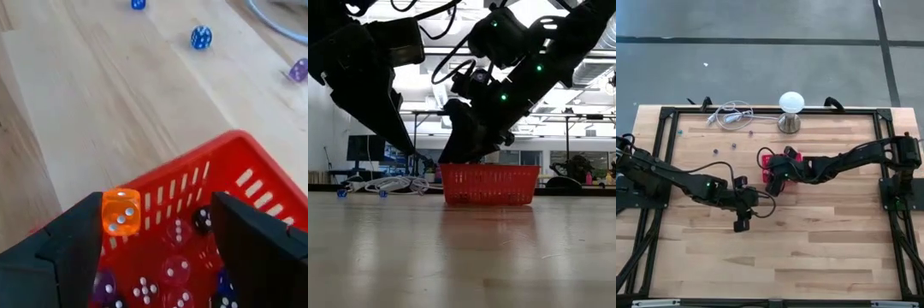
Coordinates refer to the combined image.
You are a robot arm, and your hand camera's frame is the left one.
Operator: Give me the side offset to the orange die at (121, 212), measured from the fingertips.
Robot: Just about 15mm left.
